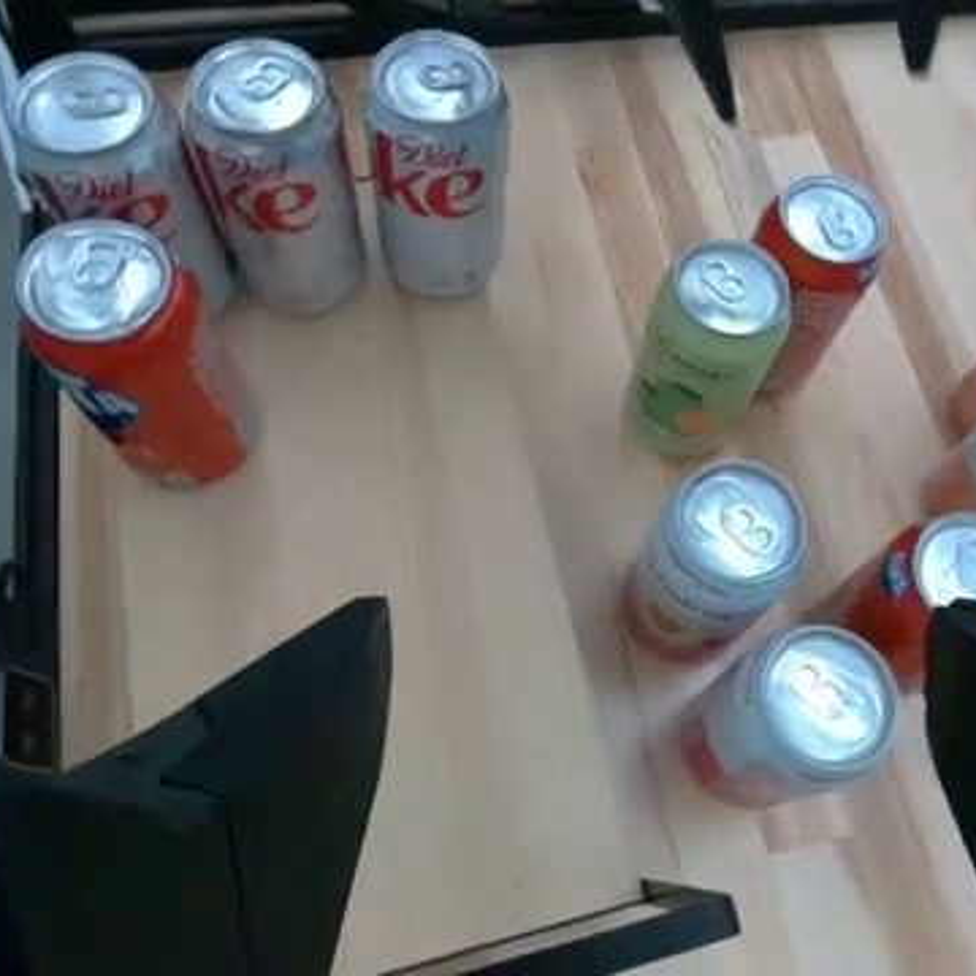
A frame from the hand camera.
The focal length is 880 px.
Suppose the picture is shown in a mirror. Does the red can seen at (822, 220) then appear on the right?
No.

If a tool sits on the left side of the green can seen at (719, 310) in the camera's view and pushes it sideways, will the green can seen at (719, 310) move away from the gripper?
Yes.

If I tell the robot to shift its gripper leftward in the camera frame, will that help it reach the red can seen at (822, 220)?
No.

